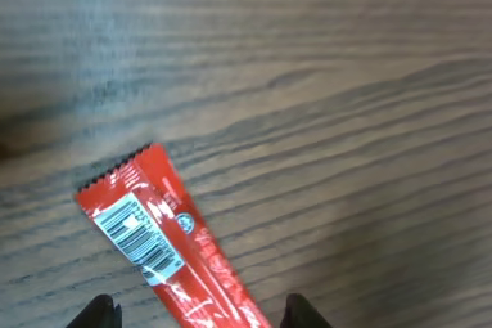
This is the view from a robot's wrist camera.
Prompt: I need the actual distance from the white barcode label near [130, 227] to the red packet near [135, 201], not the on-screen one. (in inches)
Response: approx 0.4 in

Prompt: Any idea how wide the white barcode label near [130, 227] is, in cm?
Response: About 1.6 cm.

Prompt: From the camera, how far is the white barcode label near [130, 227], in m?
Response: Around 0.150 m.

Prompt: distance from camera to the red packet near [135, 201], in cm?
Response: It's about 14.9 cm away.

